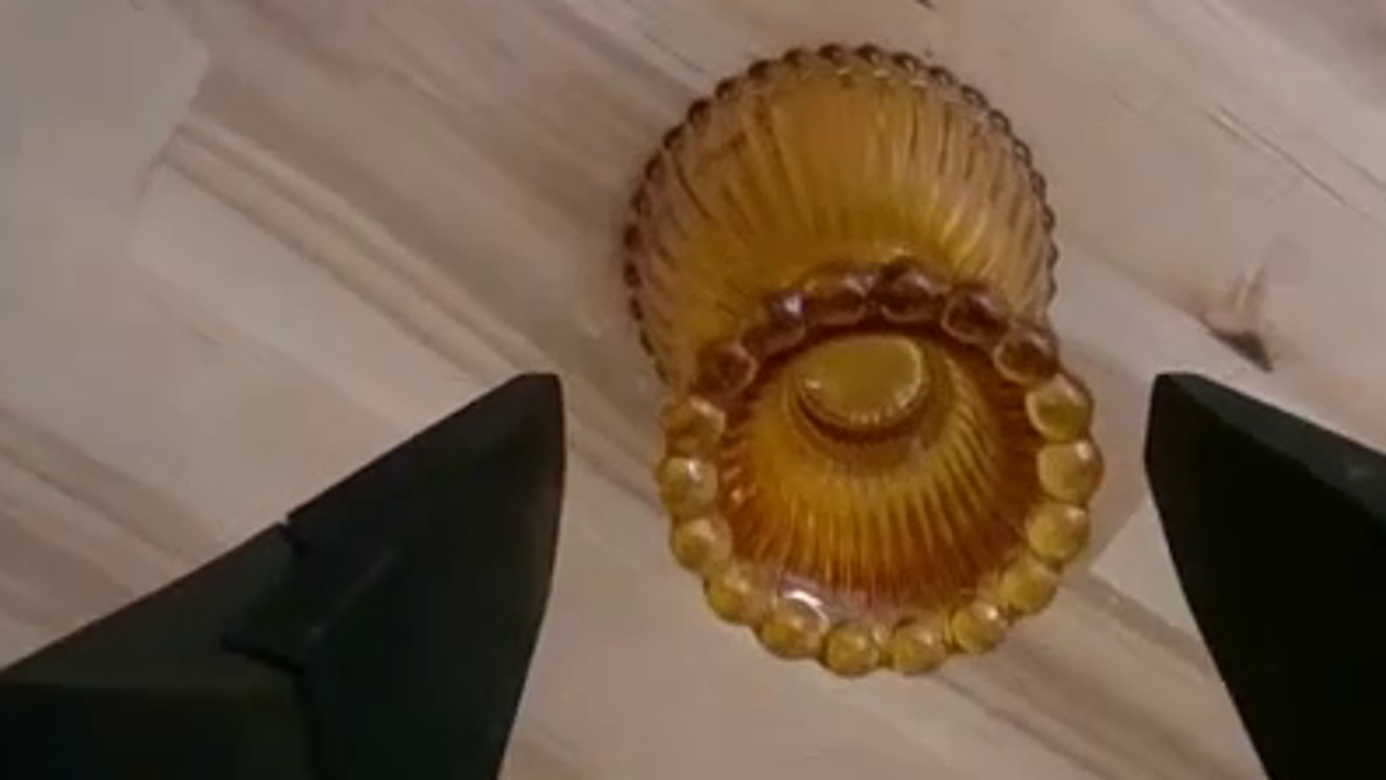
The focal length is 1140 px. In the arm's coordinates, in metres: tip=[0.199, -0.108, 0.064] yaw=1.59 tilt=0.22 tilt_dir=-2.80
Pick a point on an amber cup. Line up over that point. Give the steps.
Amber cup: at (876, 470)
Spot straight below the gripper: (884, 389)
Gap right in the image ~ -0.001 m
Gap up in the image ~ -0.008 m
Image right, in the arm's axes = (cos(yaw), sin(yaw)) = (cos(1.59), sin(1.59)) = (-0.019, 1.000)
Image up, in the arm's axes = (-sin(yaw), cos(yaw)) = (-1.000, -0.019)
Move = gap right * image right + gap up * image up = -0.001 * (-0.019, 1.000) + (-0.008) * (-1.000, -0.019) = (0.008, -0.001) m
Goal = tip + move = (0.199, -0.108) + (0.008, -0.001) = (0.207, -0.109) m
Length of the move = sqrt(0.008**2 + (-0.001)**2) = 0.008 m
Lined up before moving (within 0.02 m)? 0.008 < 0.02, so yes
